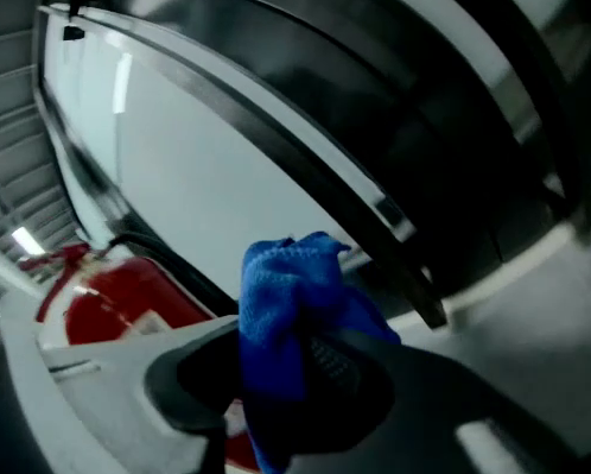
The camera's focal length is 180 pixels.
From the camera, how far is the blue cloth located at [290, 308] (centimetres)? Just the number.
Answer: 8.8
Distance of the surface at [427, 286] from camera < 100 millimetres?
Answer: Nope.
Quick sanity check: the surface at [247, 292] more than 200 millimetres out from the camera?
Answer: Nope.
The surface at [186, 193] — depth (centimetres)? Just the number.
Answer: 36.7
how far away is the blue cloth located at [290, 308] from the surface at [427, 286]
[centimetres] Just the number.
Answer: 19.1
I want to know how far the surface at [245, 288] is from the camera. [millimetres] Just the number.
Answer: 96
